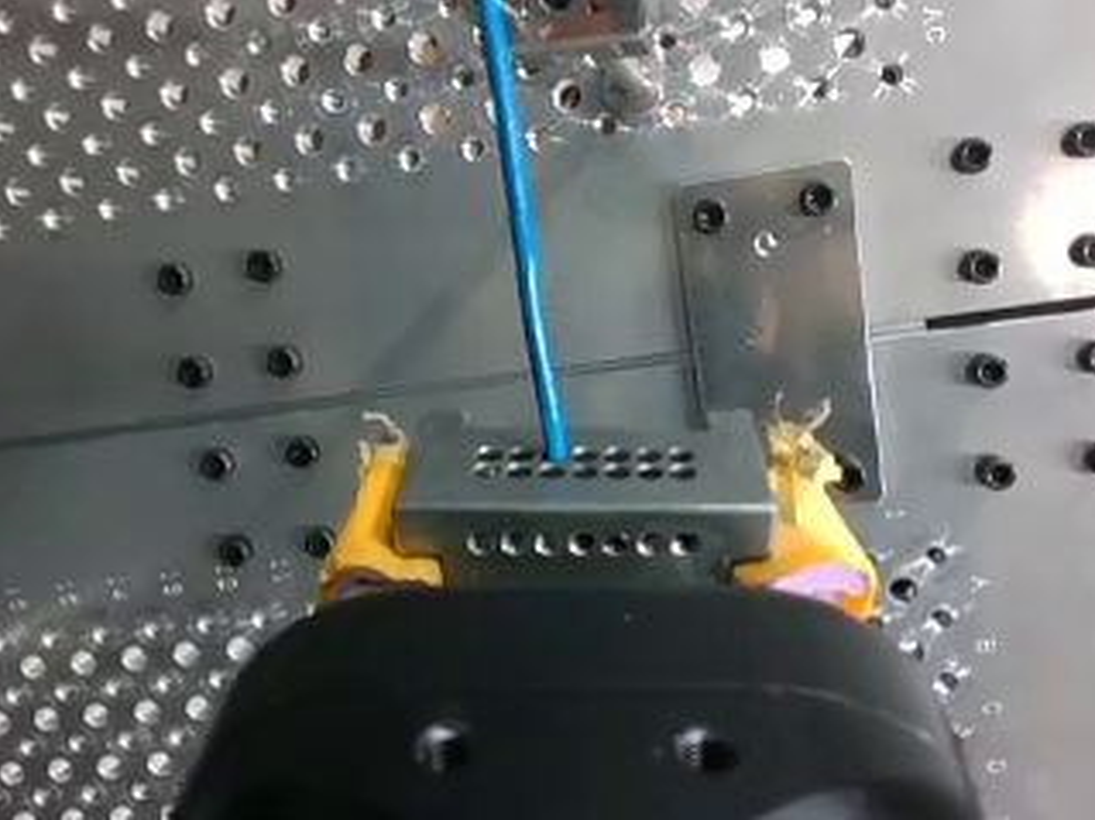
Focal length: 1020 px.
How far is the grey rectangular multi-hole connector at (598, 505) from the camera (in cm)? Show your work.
True size: about 4.3 cm
Edges: (396, 518), (769, 495)
Size in pixels = sqrt((769 - 396)^2 + (518 - 495)^2) = 374 px
Distance from the camera = focal length * true size / size in pixels = 1020 * 4.3 / 374 = 11.7 cm
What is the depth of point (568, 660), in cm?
7.9
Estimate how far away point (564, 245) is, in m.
0.312
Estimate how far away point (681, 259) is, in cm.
30.7
